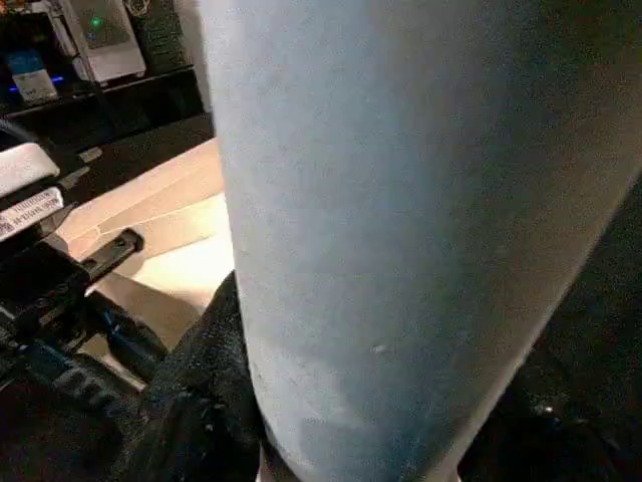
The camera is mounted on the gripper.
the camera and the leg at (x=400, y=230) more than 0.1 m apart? no
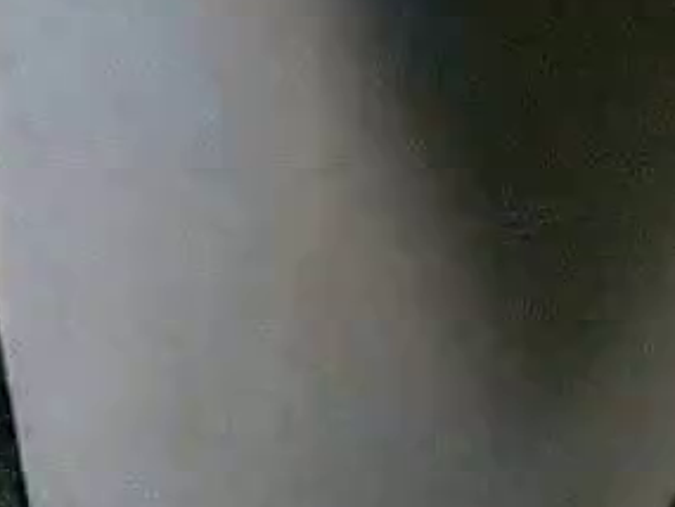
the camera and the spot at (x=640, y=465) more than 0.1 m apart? no
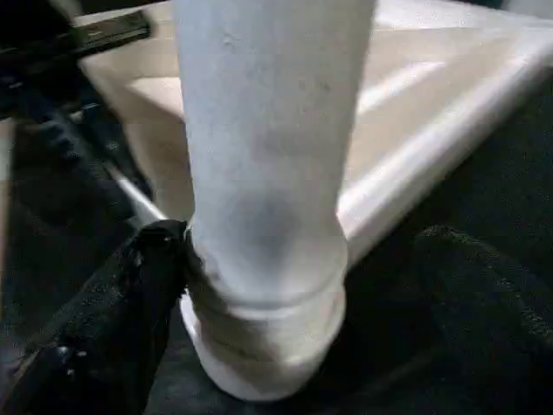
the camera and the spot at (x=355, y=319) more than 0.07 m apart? yes
